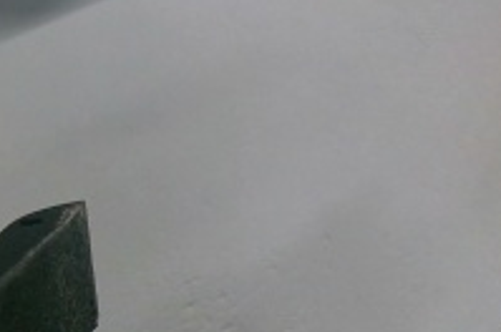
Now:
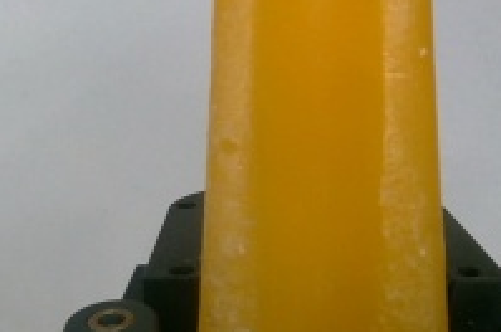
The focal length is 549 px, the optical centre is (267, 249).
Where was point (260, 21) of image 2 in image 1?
out of view
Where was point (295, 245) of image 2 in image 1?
out of view
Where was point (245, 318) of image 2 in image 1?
out of view
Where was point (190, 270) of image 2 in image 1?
on the gripper
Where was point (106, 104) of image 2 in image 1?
out of view
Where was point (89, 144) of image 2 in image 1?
out of view
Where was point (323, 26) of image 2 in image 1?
out of view
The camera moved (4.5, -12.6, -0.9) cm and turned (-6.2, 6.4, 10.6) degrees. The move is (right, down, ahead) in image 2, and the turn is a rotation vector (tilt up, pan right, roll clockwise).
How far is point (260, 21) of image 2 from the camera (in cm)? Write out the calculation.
Same point in image 1: out of view, so can't triangulate
Depth by eye ≈ 8.1 cm
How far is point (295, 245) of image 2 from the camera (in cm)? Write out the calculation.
Same point in image 1: out of view, so can't triangulate
Depth by eye ≈ 7.4 cm
